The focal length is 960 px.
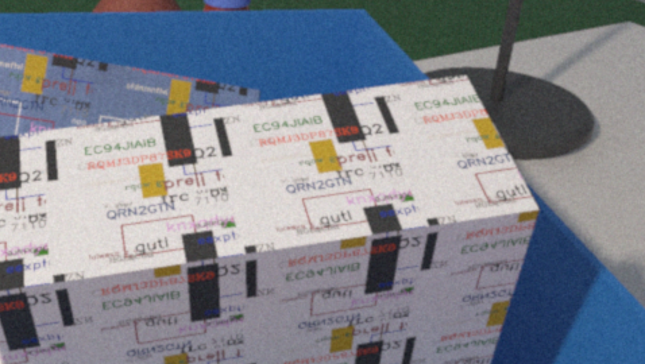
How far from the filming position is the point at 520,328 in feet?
1.357

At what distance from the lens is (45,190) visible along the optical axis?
0.909 feet

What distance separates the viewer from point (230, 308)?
0.926ft

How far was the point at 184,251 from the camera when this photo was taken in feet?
0.869

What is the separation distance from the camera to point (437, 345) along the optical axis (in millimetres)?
325

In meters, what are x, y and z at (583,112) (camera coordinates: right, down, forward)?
(0.198, -0.053, 0.752)

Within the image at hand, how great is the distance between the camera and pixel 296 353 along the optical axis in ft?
1.013

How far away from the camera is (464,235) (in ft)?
0.930

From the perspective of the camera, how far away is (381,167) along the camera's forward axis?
11.45 inches

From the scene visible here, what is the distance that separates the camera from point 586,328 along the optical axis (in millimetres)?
363
